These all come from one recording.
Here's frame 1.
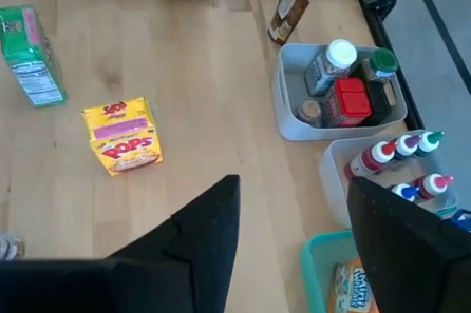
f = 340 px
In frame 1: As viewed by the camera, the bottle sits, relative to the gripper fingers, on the right.
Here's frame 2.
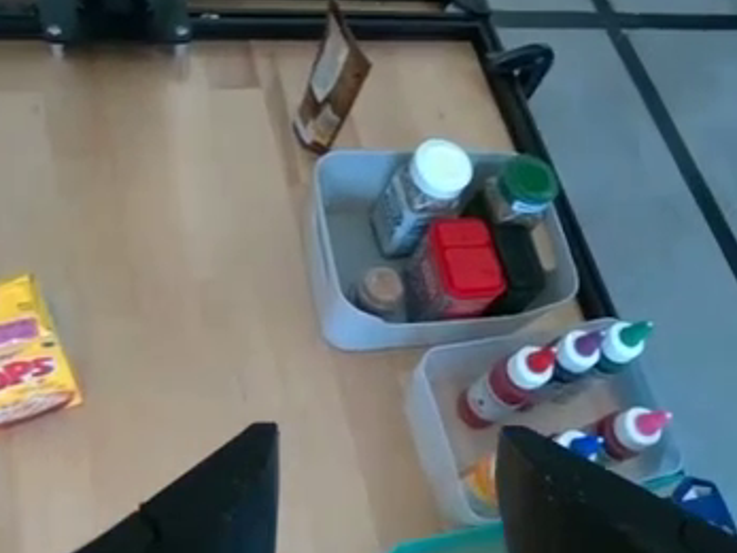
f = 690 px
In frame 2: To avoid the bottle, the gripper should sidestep left.
